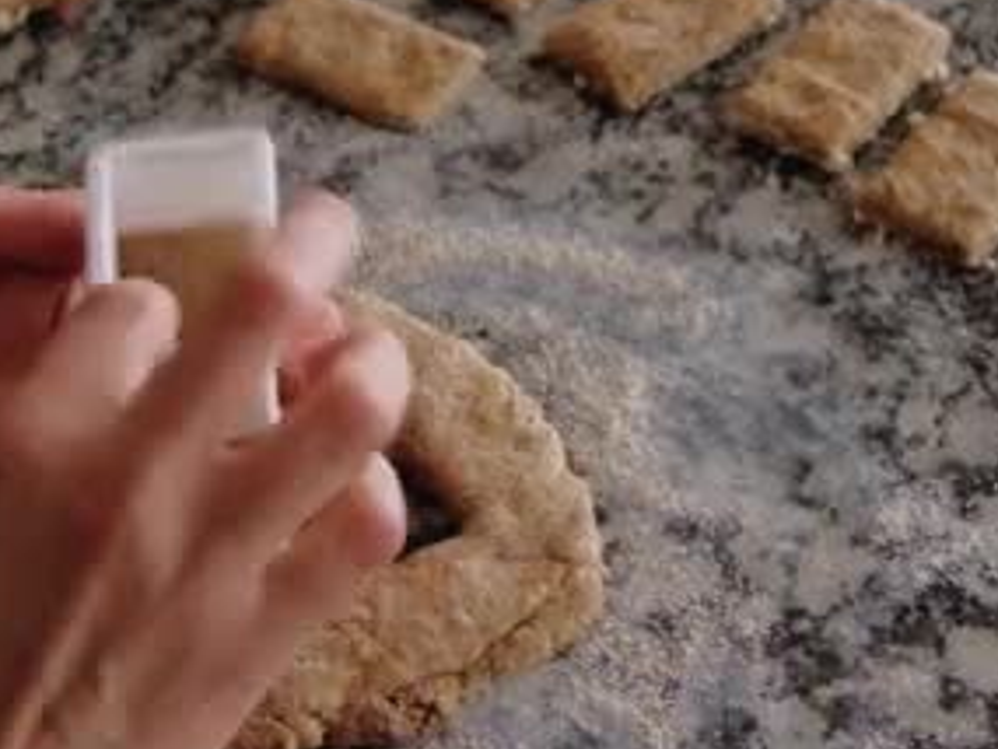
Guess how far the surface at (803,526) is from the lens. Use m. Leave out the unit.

0.803

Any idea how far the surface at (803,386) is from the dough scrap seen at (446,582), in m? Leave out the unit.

0.115

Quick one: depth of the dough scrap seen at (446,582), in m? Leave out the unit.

0.789

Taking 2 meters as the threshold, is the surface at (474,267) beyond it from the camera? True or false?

false

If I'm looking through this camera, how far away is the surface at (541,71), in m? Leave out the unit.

0.922

